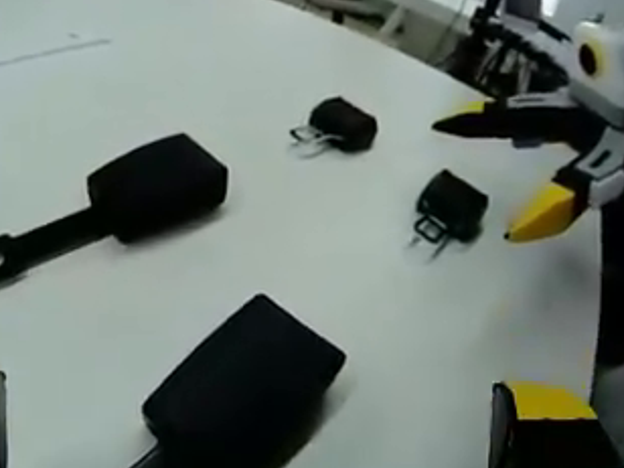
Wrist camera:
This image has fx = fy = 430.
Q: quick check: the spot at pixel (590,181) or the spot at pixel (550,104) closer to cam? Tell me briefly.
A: I'd say the spot at pixel (590,181).
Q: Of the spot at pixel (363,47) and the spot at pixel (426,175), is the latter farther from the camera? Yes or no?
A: No
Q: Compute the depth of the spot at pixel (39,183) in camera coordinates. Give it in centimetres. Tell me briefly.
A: Approximately 23.8 centimetres.
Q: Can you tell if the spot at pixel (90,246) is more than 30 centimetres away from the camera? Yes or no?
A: No
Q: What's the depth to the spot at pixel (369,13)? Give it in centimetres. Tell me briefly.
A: Around 231.3 centimetres.
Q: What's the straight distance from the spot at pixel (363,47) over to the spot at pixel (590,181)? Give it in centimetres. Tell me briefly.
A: It's about 54.0 centimetres.
